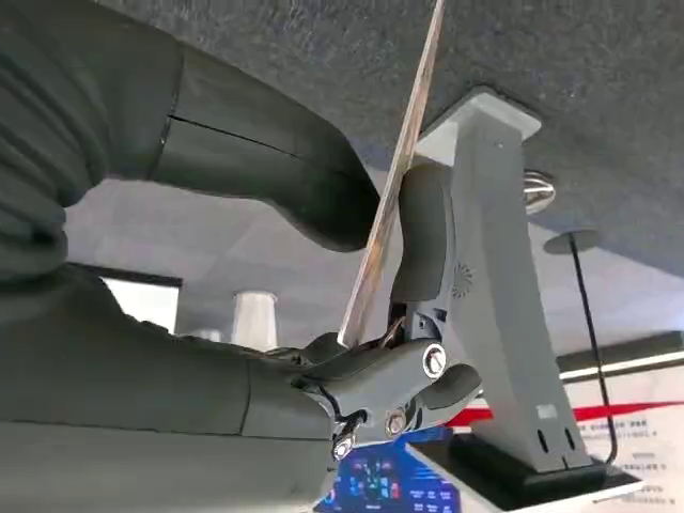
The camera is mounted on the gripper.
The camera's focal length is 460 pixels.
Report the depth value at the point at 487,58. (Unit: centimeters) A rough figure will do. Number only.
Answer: 112
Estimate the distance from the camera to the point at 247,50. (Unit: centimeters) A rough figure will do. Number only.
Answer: 107
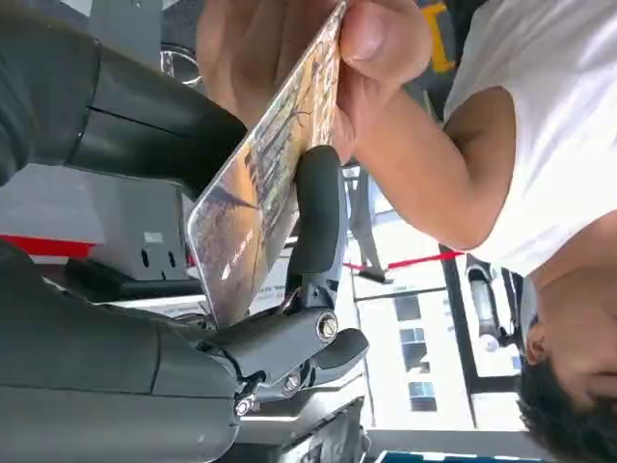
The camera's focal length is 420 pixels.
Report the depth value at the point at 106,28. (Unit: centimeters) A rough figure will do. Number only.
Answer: 116
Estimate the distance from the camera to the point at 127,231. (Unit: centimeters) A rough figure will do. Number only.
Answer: 107
